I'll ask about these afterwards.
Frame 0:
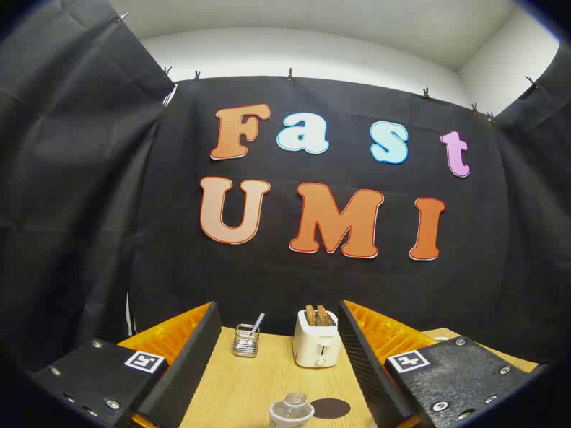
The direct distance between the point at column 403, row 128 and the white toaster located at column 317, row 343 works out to 107.1 cm.
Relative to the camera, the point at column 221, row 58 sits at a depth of 143.1 cm.
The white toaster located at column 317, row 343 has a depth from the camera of 52.9 cm.
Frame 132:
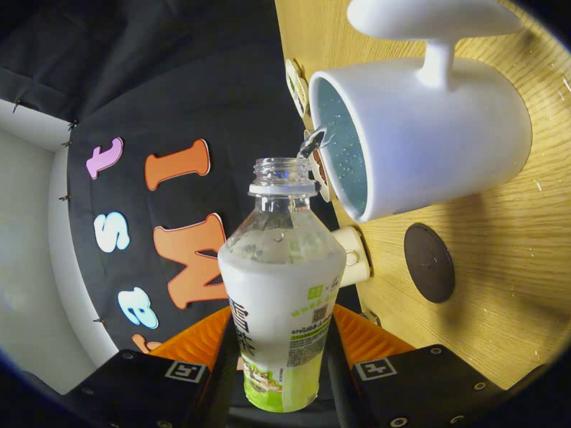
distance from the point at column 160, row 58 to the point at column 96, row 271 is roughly 124.8 cm
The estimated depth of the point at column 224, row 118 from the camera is 79.0 cm.
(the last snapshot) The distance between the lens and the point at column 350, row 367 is 7.4 cm.
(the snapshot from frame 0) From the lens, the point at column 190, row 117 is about 99.3 cm away.
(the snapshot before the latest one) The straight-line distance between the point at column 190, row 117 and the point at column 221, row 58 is 97.0 cm.
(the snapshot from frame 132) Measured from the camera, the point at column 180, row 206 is 77.7 cm away.
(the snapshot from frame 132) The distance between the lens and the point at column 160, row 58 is 79.2 cm.
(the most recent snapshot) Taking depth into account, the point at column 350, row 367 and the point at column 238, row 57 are 114.7 cm apart.
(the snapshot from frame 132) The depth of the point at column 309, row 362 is 11.1 cm.
